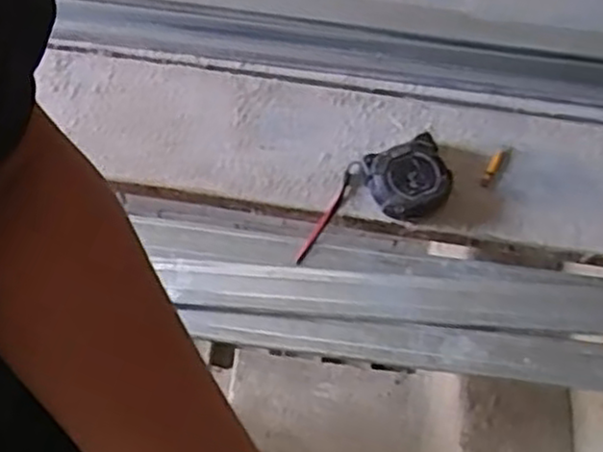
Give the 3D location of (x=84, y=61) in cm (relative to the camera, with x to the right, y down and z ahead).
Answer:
(-25.8, -19.5, 82.5)

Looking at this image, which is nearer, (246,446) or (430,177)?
(246,446)

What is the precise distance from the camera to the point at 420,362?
77.9cm

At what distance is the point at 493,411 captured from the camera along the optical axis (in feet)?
3.224

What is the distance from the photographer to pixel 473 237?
2.583 feet

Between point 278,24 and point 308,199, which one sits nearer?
point 308,199

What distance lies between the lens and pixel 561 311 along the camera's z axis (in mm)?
777

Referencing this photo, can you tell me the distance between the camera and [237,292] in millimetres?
777

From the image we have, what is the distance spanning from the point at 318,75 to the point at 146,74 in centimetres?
20.2

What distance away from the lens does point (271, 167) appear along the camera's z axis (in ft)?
2.609

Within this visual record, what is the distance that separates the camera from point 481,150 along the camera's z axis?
2.658ft

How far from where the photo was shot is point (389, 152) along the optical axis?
0.775m

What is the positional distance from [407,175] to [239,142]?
18.8 cm

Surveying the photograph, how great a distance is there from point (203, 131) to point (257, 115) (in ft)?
0.209

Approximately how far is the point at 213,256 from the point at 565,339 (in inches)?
14.91

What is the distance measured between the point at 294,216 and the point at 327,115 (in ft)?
0.403

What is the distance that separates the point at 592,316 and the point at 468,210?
0.164m

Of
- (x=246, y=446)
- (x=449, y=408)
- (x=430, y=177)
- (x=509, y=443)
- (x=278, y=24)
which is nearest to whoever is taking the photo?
(x=246, y=446)

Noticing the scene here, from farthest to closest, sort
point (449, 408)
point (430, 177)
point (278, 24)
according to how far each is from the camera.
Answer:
point (449, 408), point (278, 24), point (430, 177)

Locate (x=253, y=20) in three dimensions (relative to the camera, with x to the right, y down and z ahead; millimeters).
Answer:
(-59, -253, 865)

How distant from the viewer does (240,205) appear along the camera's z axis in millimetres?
807

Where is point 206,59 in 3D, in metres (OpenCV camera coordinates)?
(-0.113, -0.198, 0.835)

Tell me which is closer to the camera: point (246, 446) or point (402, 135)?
point (246, 446)
